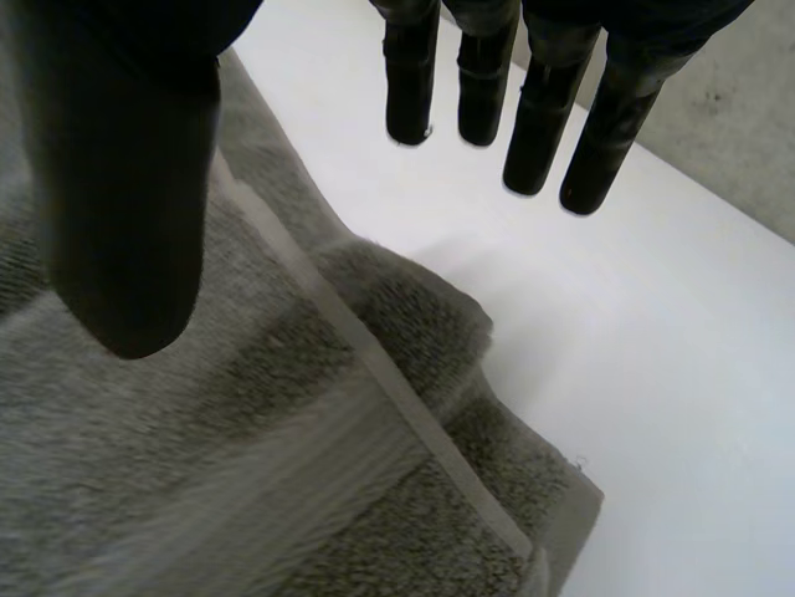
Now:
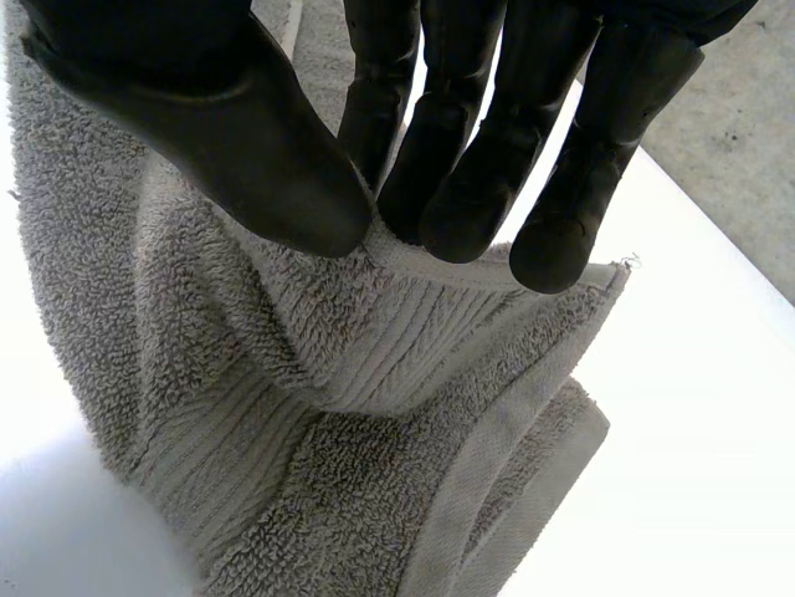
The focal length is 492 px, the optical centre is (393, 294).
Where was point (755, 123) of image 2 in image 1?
[737, 77]
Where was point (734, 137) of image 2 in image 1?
[717, 97]
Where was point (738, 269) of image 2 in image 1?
[756, 242]
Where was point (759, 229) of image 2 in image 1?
[771, 192]
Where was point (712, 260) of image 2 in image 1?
[722, 239]
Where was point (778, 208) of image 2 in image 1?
[787, 164]
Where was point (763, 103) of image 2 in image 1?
[741, 53]
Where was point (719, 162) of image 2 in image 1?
[707, 127]
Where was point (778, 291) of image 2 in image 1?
out of view
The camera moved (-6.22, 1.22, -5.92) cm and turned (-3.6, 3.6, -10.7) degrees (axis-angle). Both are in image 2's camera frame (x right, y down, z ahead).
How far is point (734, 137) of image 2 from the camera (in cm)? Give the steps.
Match in image 1: (717, 97)
Lens distortion: small
Corrected for the turn = (717, 97) rotated by (3.6, -3.6, 10.7) degrees = (714, 130)
Disparity in x = 714 - 734 = -20 px
Pixels from centre = 714 - 393 = 321 px
Depth = (focal length * move right - pixels from centre * move ahead) / disparity = (492 * (-6.22) - 321 * (-5.92)) / (-20) = (-3060.24 - (-1900.32)) / (-20) = -1159.92 / (-20) = 58.0 cm
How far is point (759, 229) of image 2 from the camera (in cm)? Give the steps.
Match in image 1: (771, 192)
Lens distortion: small
Corrected for the turn = (771, 192) rotated by (3.6, -3.6, 10.7) degrees = (742, 232)
Disparity in x = 742 - 759 = -17 px
Pixels from centre = 742 - 393 = 349 px
Depth = (focal length * move right - pixels from centre * move ahead) / disparity = (492 * (-6.22) - 349 * (-5.92)) / (-17) = (-3060.24 - (-2066.08)) / (-17) = -994.16 / (-17) = 58.5 cm
